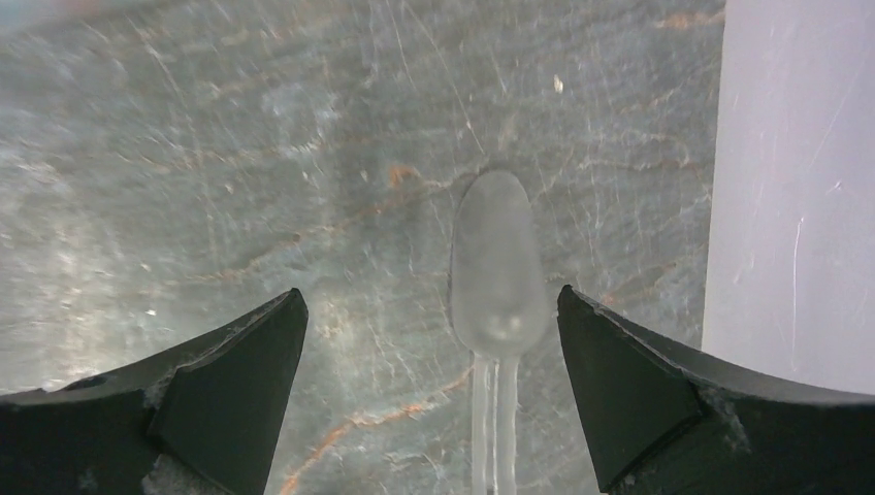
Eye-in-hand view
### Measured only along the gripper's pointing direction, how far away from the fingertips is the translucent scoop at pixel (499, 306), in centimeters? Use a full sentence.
Projected onto the approach axis, the distance from the fingertips to the translucent scoop at pixel (499, 306) comes to 7.7 cm.

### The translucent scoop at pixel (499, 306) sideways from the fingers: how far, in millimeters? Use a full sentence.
The TCP must translate sideways to align with the translucent scoop at pixel (499, 306), by 45 mm to the right.

